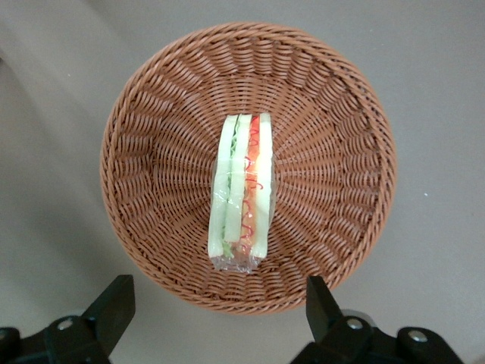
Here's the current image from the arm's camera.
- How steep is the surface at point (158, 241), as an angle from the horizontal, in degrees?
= 59
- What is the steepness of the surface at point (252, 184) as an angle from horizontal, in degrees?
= 37
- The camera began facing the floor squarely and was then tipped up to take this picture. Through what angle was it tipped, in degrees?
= 10
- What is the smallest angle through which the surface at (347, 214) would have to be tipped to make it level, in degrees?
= 63
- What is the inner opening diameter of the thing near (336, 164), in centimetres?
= 27.4
